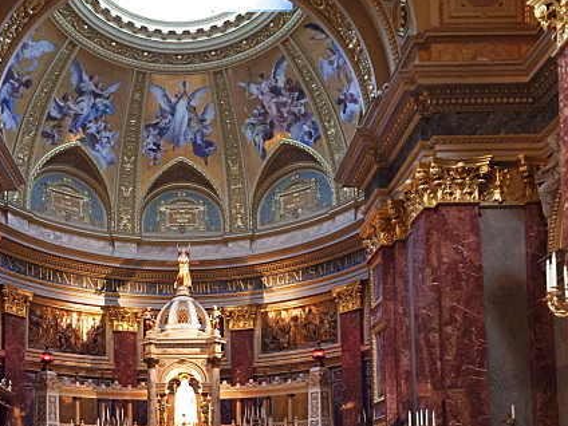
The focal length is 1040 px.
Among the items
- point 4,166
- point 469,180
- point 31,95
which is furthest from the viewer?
point 31,95

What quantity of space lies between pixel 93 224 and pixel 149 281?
2811 millimetres

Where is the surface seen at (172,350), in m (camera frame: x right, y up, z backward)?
(-3.30, -4.05, -30.51)

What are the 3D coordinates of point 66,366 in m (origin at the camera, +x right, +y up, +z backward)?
(-7.00, -4.92, -32.95)

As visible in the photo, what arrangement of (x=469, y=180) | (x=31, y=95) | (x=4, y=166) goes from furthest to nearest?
1. (x=31, y=95)
2. (x=4, y=166)
3. (x=469, y=180)

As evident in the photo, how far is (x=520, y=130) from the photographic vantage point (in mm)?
22195

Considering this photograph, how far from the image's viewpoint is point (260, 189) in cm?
3707

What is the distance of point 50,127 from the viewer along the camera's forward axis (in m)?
34.3

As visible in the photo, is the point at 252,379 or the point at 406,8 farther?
the point at 252,379

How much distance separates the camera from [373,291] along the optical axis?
28.3 meters

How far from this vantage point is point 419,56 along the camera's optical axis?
73.3 feet

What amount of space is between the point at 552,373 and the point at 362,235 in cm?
797

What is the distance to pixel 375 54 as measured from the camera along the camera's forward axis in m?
25.6

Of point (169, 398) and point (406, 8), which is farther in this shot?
point (169, 398)

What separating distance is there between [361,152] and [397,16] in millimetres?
3707

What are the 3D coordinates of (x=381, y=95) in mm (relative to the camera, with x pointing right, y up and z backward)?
(2168, 2630, -24290)

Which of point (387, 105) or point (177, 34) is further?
point (177, 34)

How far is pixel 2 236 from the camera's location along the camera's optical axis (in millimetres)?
30072

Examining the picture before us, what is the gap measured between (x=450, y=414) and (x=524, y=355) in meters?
1.94

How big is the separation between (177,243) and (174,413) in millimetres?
7875

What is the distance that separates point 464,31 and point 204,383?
13.7 metres

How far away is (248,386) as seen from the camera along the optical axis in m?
34.4

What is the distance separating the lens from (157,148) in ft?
122
